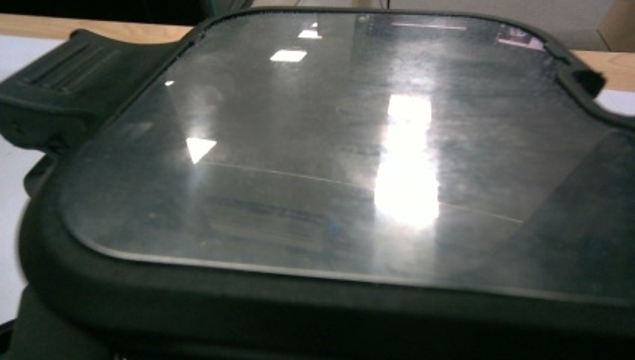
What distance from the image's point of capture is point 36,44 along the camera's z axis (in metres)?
0.296
